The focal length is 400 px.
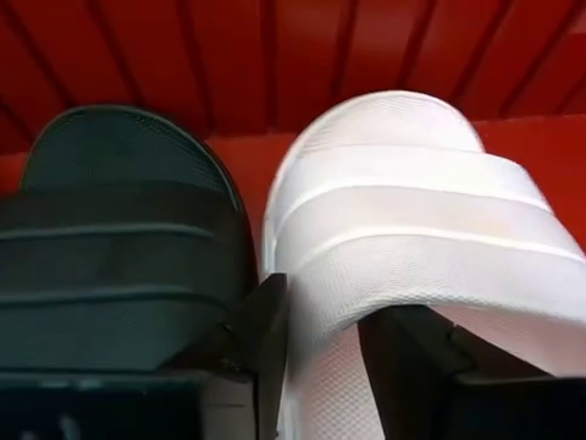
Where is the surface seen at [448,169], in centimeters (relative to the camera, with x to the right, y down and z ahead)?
(4.8, -1.6, 12.4)

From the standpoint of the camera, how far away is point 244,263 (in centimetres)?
14.5

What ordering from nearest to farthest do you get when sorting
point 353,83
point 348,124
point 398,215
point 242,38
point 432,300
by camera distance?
point 432,300
point 398,215
point 348,124
point 242,38
point 353,83

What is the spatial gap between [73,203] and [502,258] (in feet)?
0.448

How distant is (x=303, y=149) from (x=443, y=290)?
7.2 cm

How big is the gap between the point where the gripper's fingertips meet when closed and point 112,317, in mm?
58

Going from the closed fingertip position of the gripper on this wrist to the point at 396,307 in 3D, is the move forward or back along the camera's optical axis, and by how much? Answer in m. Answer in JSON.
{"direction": "back", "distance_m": 0.026}

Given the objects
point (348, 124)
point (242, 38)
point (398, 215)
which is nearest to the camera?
point (398, 215)

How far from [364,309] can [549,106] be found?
0.680 ft

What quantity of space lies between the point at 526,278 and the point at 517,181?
0.043 metres

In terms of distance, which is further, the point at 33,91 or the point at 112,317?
the point at 33,91

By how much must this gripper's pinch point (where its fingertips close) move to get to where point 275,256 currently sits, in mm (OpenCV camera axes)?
(-11, -9, 14)

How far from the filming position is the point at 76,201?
5.44 inches

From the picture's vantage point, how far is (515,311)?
0.092m

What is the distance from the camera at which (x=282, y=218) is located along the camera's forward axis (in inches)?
4.99

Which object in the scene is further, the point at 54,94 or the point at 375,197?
the point at 54,94

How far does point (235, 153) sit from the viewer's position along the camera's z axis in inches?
8.42

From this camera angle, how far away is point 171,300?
0.117m

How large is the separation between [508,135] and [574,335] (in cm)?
15.4

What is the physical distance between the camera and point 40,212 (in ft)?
0.438

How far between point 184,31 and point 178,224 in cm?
8.0

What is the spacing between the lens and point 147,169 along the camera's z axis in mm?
173

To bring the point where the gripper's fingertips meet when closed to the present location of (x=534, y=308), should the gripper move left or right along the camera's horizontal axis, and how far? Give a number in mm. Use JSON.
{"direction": "right", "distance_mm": 50}

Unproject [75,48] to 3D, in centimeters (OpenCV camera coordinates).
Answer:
(-9.0, -7.1, 15.8)

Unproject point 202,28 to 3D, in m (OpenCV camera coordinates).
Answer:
(-0.037, -0.077, 0.158)

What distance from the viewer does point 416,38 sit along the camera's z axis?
0.577 feet
